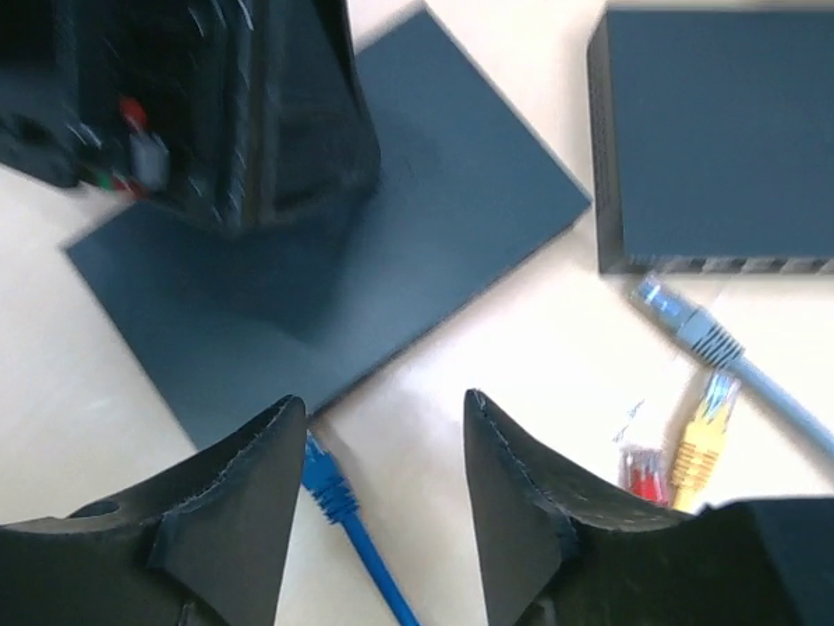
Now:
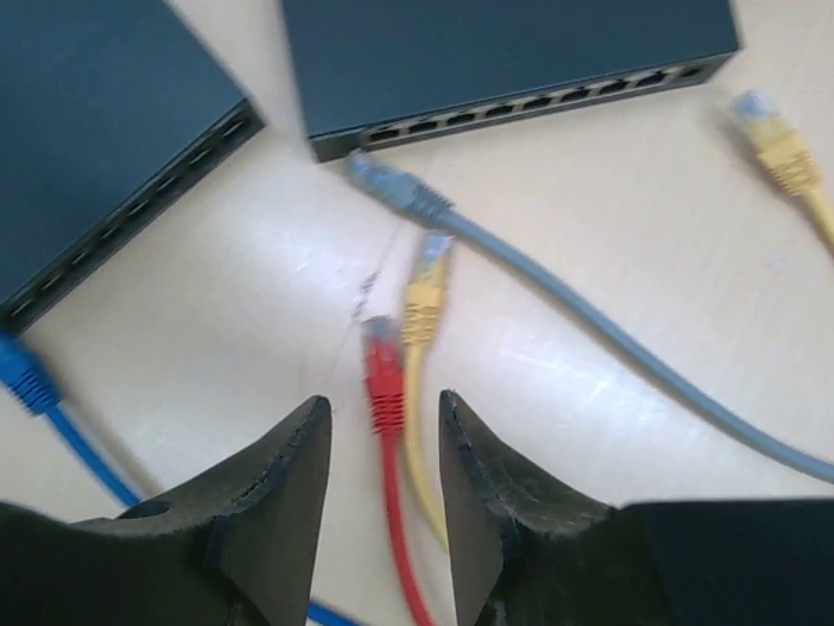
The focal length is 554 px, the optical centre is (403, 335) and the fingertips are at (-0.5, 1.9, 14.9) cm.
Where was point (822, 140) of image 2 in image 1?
out of view
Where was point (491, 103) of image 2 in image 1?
[809, 256]
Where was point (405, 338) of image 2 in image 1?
[675, 478]
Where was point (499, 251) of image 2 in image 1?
[786, 409]
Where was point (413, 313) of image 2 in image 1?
[690, 454]
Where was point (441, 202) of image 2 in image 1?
[732, 346]
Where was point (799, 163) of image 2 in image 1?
out of view
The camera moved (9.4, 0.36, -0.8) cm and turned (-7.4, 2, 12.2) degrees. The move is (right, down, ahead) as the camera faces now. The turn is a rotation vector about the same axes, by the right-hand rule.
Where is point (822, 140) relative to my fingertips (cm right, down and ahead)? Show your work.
In image 1: out of view, so can't triangulate
Estimated depth ≈ 21.8 cm
Right of the camera ≈ 16.8 cm
Down from the camera ≈ -7.8 cm
Offset = (right, down, depth) - fingertips = (16.8, -7.8, 21.8) - (-0.5, 1.9, 14.9) = (17.3, -9.7, 6.9) cm
Between the fingers? no
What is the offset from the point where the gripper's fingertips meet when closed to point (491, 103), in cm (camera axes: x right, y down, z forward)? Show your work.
In image 1: (809, 256)
Lens distortion: small
Without the rotation = (809, 256) rotated by (7.4, -2, -12.2) degrees = (761, 100)
Parallax in x = 761 - 491 = 270 px
Pixels from centre = 761 - 403 = 358 px
Depth = (focal length · move right - pixels from centre · move ahead) / parallax = (554 · 9.4 - 358 · (-0.8)) / 270 = (5207.6 - (-286.4)) / 270 = 5494 / 270 = 20.3 cm
Right of the camera = (x - centre x) · depth / focal length = (491 - 403) · 20.3 / 554 = 3.2 cm
Down from the camera = (y - centre y) · depth / focal length = (103 - 335) · 20.3 / 554 = -8.5 cm
Offset = (right, down, depth) - fingertips = (3.2, -8.5, 20.3) - (-0.5, 1.9, 14.9) = (3.7, -10.4, 5.4) cm
Between the fingers? no
